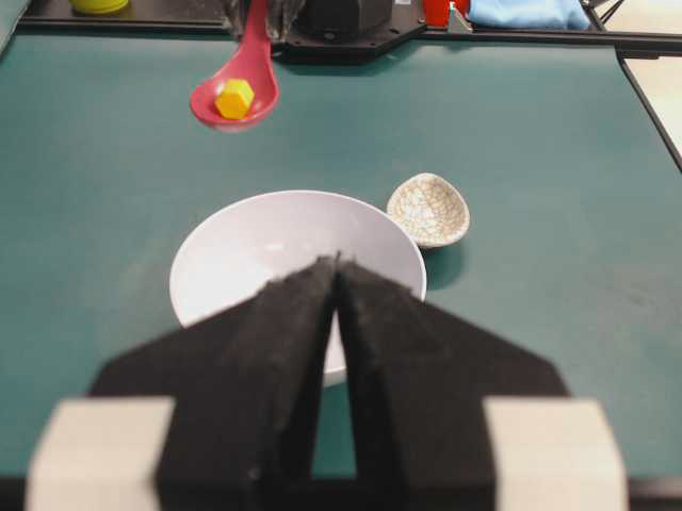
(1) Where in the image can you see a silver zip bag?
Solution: I can't spot any silver zip bag.
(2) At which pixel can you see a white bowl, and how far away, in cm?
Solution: [245, 257], 48 cm
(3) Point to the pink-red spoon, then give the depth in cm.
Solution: [254, 59], 33 cm
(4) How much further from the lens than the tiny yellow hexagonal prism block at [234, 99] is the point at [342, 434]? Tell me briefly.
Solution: 9 cm, approximately.
